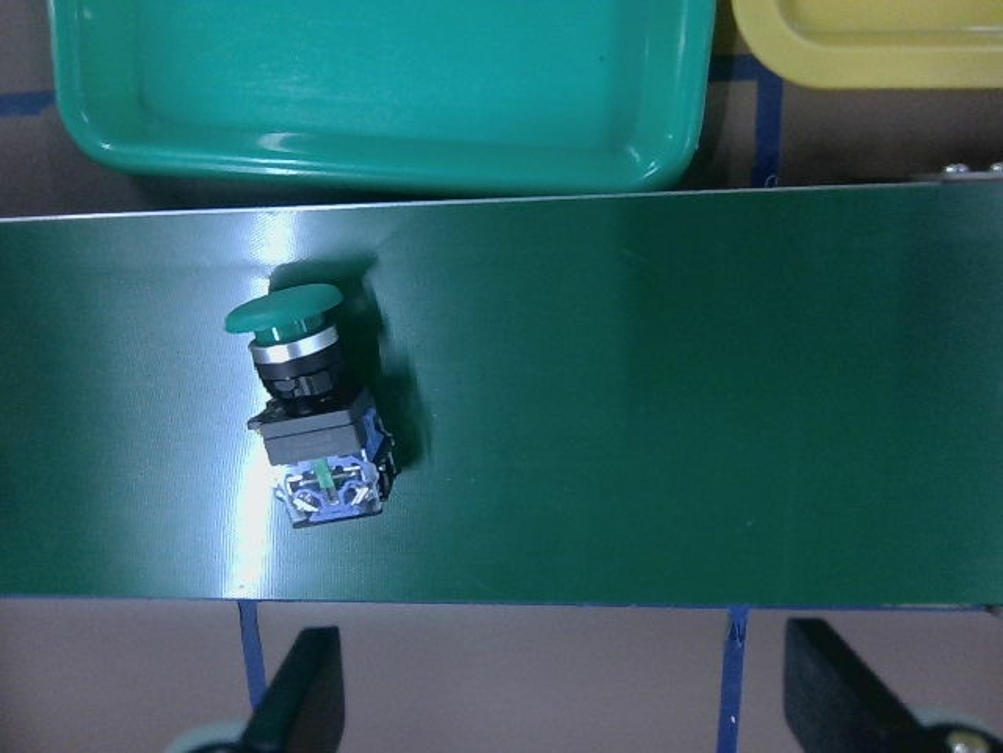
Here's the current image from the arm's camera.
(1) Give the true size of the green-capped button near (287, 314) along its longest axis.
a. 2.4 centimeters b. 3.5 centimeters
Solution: b.
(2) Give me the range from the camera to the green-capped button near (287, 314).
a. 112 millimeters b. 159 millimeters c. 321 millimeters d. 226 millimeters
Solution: d.
